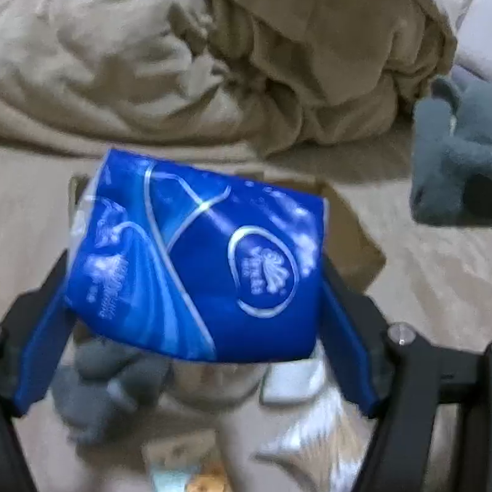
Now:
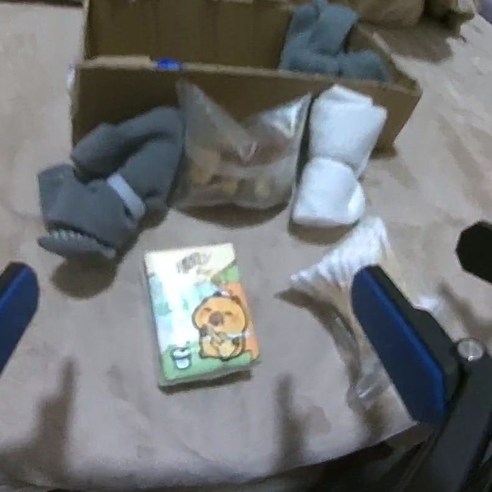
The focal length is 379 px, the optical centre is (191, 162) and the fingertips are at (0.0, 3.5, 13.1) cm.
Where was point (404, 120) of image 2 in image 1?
[372, 279]
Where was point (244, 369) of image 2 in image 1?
out of view
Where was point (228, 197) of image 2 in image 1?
[209, 397]
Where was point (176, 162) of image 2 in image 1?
[166, 369]
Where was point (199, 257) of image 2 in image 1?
[188, 446]
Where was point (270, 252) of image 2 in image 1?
[244, 427]
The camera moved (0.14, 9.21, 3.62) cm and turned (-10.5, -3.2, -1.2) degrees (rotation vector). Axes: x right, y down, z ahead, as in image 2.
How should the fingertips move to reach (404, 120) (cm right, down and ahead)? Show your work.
Match in image 1: (372, 279)
Lens distortion: too large to triangulate
Estimated depth: about 26.6 cm
Right of the camera: about 16.9 cm
Down from the camera: about -3.4 cm
Offset = (right, down, depth) - fingertips = (16.9, -3.4, 26.6) - (0.0, 3.5, 13.1) = (16.9, -6.9, 13.5) cm
Would the fingertips close on that exact spot? no
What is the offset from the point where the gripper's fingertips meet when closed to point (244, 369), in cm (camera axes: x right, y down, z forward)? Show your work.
Match in image 1: out of view, so can't triangulate
Estimated depth: about 15.3 cm
Right of the camera: about 2.4 cm
Down from the camera: about 9.4 cm
Offset = (right, down, depth) - fingertips = (2.4, 9.4, 15.3) - (0.0, 3.5, 13.1) = (2.4, 5.9, 2.2) cm
Would the fingertips close on that exact spot? no
